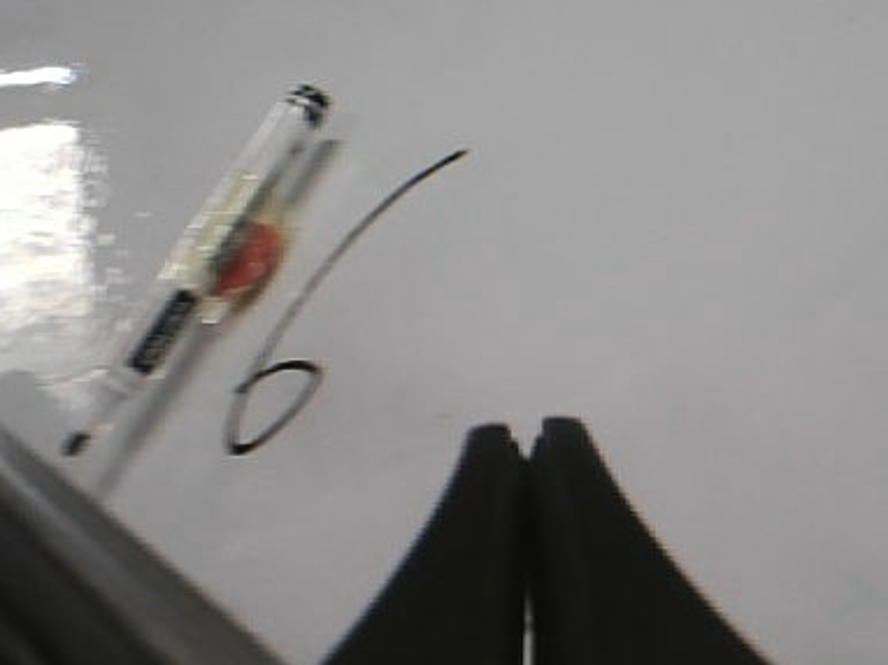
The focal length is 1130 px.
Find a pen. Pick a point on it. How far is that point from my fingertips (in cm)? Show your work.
Where the fingertips would meet: pixel (534, 510), depth ≈ 11.7 cm
Pen: pixel (205, 261), depth ≈ 36.6 cm
Ahead = object depth - fingertip depth = 36.6 - 11.7 = 24.9 cm
Right of the fingertips ≈ -10.4 cm
Down from the fingertips ≈ -1.3 cm
Distance = √(ahead² + right² + down²) = √(24.9² + (-10.4)² + (-1.3)²) = 27.0 cm
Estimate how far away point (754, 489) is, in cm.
23.8
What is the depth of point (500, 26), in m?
0.389
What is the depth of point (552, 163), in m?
0.333
